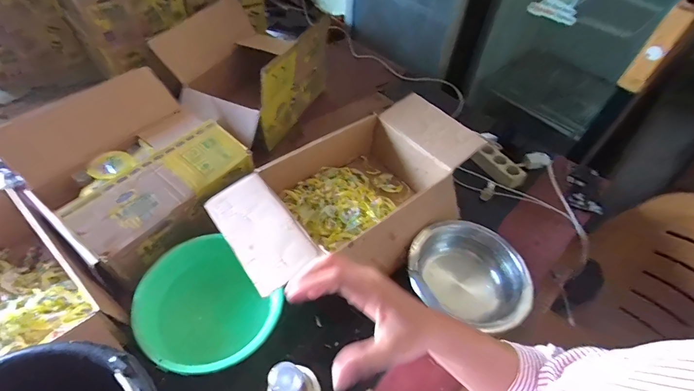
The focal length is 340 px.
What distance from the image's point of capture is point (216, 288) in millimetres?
633

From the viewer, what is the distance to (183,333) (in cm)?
59.4

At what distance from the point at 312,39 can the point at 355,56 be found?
406mm

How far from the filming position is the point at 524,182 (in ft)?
2.827

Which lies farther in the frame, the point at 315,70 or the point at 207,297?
the point at 315,70

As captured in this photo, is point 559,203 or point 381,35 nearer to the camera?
point 559,203

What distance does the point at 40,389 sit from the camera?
405mm

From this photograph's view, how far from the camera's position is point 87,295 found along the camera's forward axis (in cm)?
51.7

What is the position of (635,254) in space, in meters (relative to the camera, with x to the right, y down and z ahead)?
(0.839, 0.170, 1.002)

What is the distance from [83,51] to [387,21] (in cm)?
107.9

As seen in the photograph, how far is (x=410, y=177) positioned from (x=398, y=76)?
1.737 feet

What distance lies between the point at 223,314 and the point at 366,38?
1.326 metres

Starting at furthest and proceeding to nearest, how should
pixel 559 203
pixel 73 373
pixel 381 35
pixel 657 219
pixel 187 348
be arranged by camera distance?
pixel 381 35, pixel 657 219, pixel 559 203, pixel 187 348, pixel 73 373

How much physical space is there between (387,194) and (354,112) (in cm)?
45.9

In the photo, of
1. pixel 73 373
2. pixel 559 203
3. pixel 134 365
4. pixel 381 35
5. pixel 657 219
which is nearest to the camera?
pixel 134 365

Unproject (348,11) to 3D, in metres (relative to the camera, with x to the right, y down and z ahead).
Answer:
(0.005, -0.792, 1.483)

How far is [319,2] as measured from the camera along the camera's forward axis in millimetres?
2102

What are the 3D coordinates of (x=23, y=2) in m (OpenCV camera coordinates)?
(-0.845, -0.504, 0.899)

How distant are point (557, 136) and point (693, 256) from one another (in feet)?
1.696

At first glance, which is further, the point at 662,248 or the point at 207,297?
the point at 662,248

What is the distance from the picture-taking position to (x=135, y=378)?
14.61 inches

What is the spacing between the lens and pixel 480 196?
0.876 meters

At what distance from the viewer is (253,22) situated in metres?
1.113
